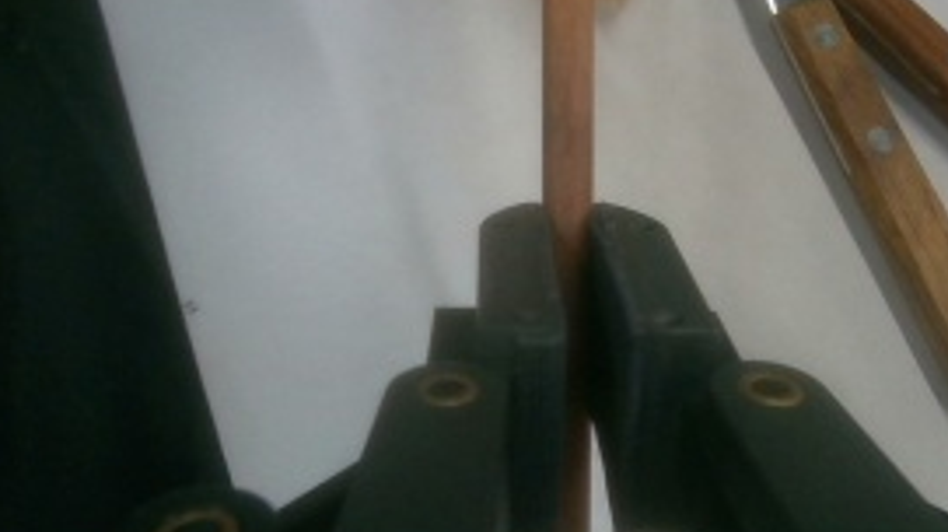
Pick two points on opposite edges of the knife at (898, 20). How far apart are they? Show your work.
Physical span ≈ 1.3 cm
Endpoints: (875, 45), (916, 1)
Span in pixels = sqrt((916 - 875)^2 + (45 - 1)^2) = 60 px
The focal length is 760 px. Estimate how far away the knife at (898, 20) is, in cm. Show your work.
Depth = focal length * physical span / span in pixels = 760 * 1.3 / 60 = 16.5 cm
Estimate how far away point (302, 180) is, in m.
0.173
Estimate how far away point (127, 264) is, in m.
0.197
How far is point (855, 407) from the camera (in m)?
0.164
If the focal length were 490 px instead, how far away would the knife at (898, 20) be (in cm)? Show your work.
Depth = focal length * physical span / span in pixels = 490 * 1.3 / 60 = 10.6 cm
